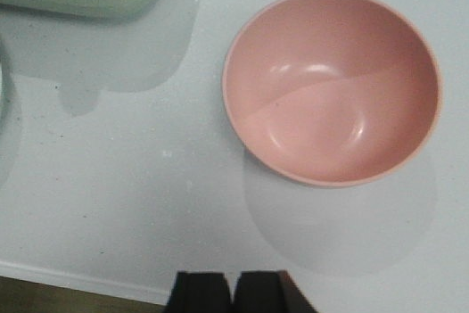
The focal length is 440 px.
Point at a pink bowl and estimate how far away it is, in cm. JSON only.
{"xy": [331, 77], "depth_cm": 33.3}
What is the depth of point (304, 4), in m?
0.30
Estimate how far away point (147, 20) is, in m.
0.36
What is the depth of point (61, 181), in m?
0.33
